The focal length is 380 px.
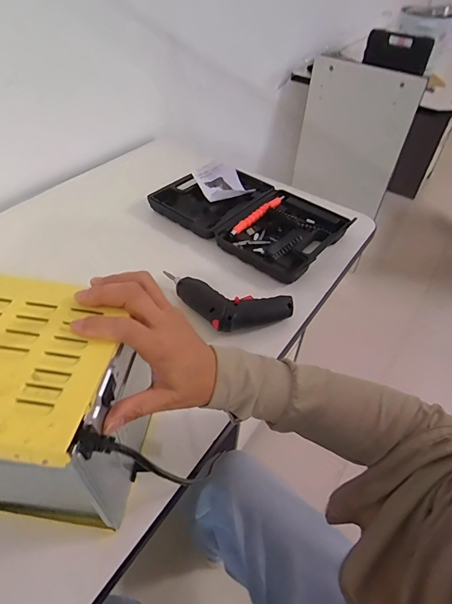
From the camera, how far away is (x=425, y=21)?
4.914 ft

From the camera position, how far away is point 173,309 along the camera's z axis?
13.63 inches

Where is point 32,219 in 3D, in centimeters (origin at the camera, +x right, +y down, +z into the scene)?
(-37.6, -16.0, 73.5)

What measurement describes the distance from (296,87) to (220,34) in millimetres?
396

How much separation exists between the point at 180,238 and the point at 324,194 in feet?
4.87

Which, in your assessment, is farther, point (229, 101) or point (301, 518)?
point (229, 101)

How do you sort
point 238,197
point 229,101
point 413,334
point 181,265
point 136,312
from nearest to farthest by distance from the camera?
point 136,312 → point 181,265 → point 238,197 → point 229,101 → point 413,334

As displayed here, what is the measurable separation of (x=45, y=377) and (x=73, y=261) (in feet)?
1.48

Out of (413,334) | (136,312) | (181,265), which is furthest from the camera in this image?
(413,334)

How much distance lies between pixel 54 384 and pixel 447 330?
7.461 ft

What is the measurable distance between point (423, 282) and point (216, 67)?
1.49 meters

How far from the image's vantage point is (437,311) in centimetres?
207.0

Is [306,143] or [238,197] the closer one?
[238,197]

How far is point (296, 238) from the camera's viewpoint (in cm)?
67.4

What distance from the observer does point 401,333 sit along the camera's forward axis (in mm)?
2240

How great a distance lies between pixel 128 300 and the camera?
0.31m

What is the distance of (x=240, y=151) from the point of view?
1.97 meters

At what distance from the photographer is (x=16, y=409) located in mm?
249

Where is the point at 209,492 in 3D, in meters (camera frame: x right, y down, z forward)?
(-0.029, 0.336, 0.666)

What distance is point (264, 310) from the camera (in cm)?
54.2

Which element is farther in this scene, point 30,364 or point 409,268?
point 409,268

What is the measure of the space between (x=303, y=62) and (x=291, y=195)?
107.4 centimetres

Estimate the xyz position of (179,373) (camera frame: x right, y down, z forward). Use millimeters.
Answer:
(-39, 60, 315)
